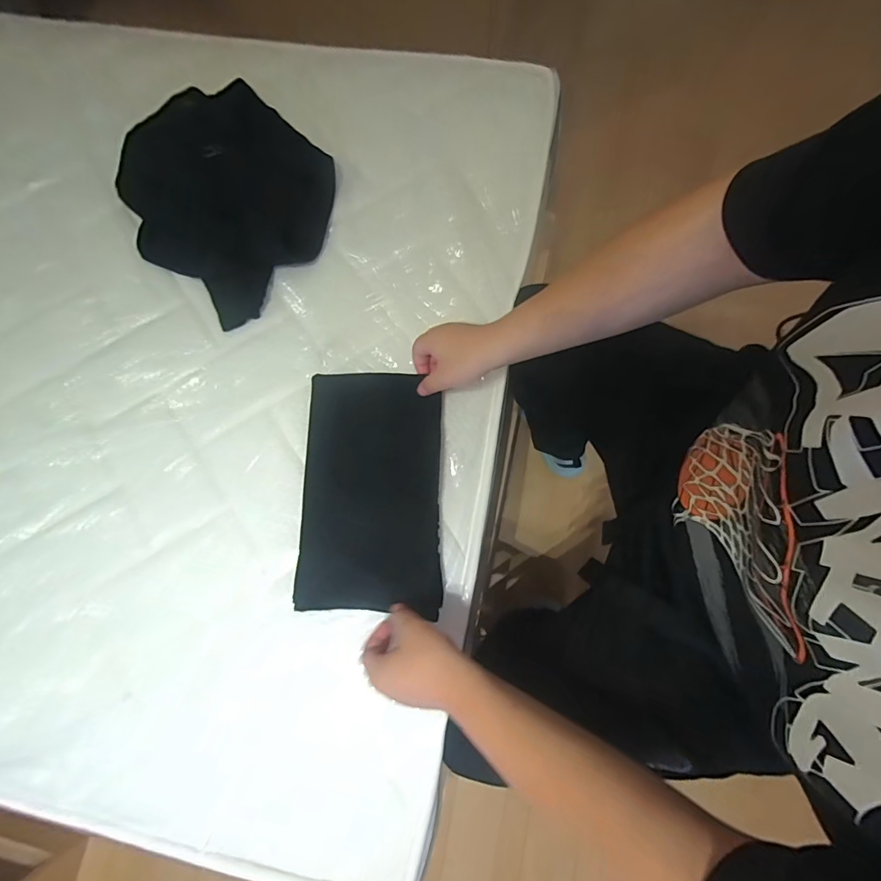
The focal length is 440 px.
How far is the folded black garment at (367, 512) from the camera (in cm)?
55.6
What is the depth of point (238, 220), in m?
0.59
